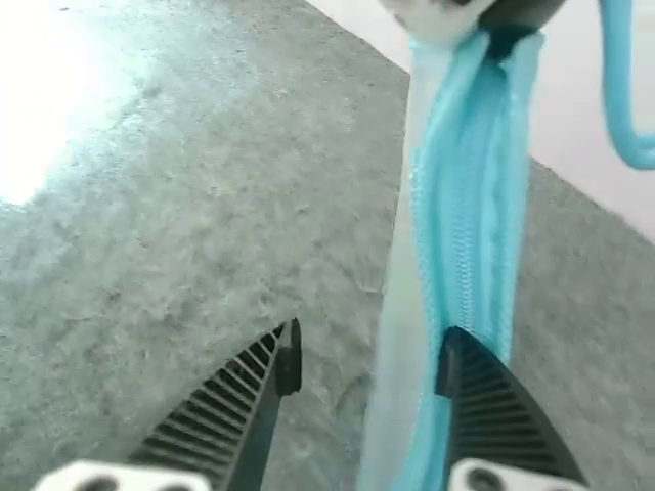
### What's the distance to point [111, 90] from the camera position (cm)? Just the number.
35.9

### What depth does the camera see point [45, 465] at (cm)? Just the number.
22.4

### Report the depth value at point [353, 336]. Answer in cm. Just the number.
28.8

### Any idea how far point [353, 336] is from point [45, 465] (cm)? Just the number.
17.3

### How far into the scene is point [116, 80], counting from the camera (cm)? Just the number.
36.5

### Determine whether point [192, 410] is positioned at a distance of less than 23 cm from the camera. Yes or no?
Yes.

